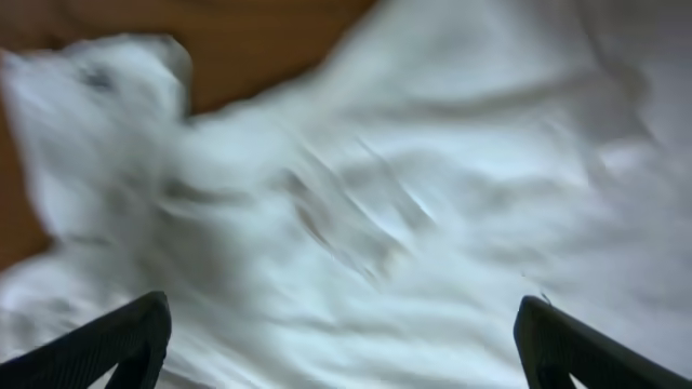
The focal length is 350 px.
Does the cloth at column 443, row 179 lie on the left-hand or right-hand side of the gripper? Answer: It's right for the cloth at column 443, row 179.
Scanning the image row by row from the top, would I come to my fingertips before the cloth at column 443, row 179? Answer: No.
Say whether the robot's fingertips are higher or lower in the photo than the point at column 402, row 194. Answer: The robot's fingertips are lower in the photo.
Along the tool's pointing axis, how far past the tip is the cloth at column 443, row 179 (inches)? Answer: It's 3.8 inches.
